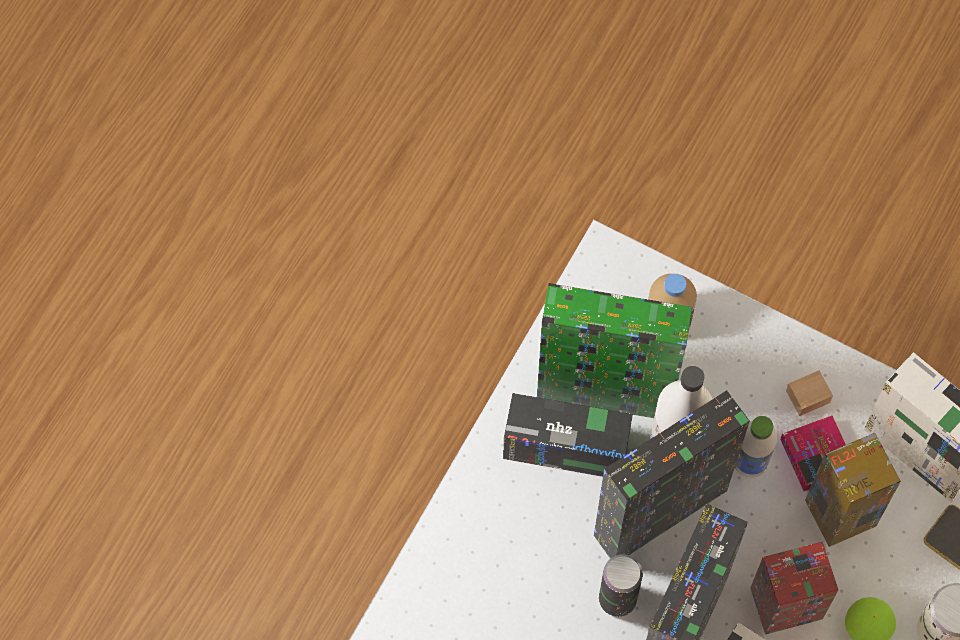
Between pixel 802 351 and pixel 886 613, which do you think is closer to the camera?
pixel 886 613

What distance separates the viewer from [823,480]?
124.90 inches

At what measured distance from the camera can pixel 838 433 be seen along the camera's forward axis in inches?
130.56

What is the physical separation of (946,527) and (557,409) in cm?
57.0

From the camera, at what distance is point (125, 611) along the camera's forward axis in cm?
413.1

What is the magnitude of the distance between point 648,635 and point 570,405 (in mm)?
402

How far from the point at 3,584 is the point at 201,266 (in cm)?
69.0

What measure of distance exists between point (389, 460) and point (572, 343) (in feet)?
3.786

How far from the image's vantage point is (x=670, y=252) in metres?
4.385

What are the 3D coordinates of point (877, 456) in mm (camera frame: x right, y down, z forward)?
(526, 181, 3113)

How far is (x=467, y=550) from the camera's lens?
10.763 ft

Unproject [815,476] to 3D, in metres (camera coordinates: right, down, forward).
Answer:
(0.457, 0.213, 3.203)

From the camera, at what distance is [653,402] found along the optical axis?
3292 mm

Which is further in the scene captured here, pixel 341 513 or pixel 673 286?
pixel 341 513

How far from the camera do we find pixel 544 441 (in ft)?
10.630

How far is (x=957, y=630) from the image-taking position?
3126mm

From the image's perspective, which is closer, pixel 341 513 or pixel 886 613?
pixel 886 613
